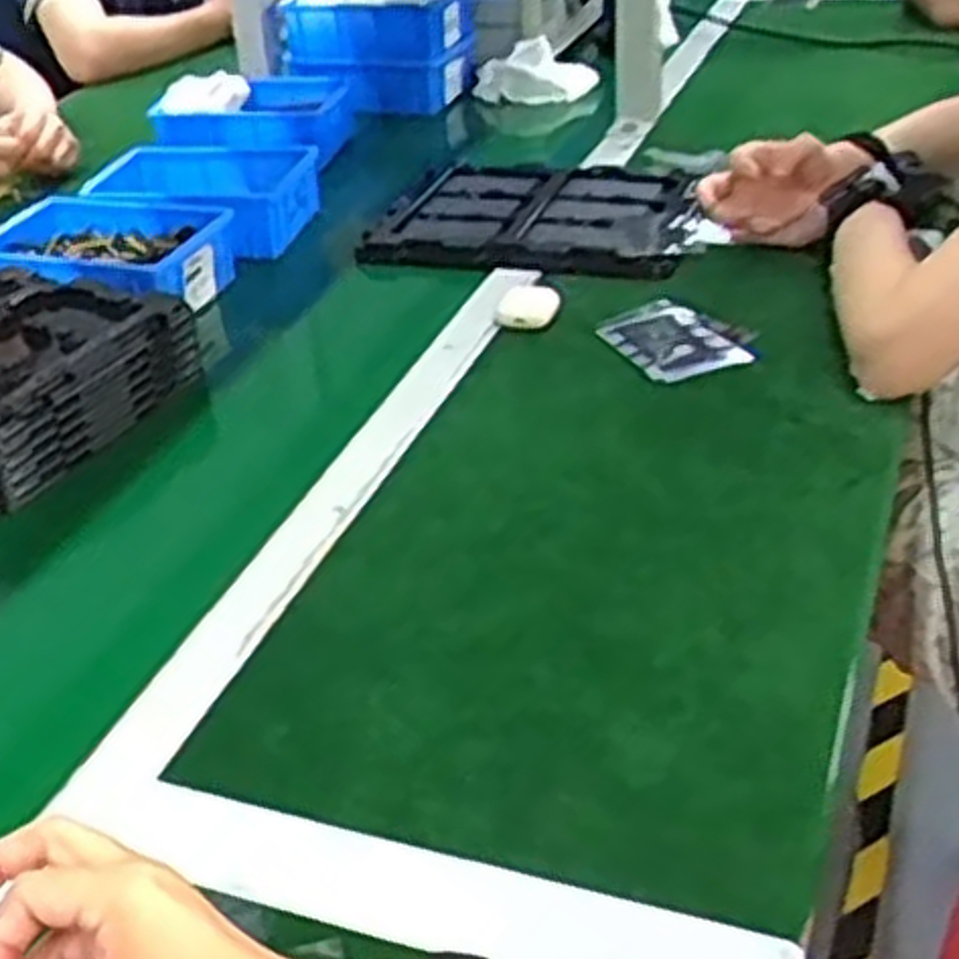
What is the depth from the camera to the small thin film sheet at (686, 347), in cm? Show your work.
Edges: (595, 332), (757, 356)
Actual span across the view ≈ 12.1 cm
Apparent span = √((757 − 595)² + (356 − 332)²) = 164 px
Focal length ≈ 1300 px
Depth = focal length × actual span ÷ apparent span = 1300 × 12.1 ÷ 164 = 95.9 cm
